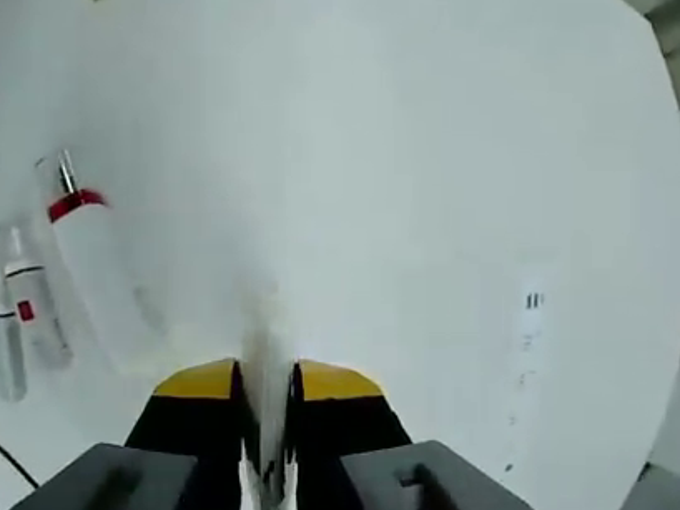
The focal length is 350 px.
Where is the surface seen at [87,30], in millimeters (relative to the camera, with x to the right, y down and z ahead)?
(-208, -190, 195)

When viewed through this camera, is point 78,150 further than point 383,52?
No

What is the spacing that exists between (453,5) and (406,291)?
0.28 m

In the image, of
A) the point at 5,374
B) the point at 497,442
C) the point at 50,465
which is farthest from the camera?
the point at 497,442

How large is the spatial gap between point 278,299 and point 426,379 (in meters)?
0.14

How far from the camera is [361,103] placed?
0.25m

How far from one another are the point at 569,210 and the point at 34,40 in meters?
0.55

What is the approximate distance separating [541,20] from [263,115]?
0.36 m

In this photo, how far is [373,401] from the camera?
0.280 feet

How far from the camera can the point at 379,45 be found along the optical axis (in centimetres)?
25.5

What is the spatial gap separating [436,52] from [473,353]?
0.863ft

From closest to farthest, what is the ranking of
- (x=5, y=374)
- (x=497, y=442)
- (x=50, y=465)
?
(x=5, y=374)
(x=50, y=465)
(x=497, y=442)

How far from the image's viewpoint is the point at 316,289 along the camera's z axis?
0.827 ft

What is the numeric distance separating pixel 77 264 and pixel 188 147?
11.5cm

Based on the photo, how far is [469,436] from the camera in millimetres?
296

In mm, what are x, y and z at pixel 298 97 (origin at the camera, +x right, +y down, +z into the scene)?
(-28, -117, 242)

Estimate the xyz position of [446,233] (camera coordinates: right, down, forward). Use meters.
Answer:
(0.086, -0.015, 0.274)

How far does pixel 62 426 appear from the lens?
0.21 m

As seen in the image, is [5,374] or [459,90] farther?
[459,90]

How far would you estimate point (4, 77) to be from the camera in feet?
0.58

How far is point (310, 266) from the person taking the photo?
0.25m

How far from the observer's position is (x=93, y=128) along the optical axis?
206 millimetres

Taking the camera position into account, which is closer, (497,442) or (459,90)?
(459,90)
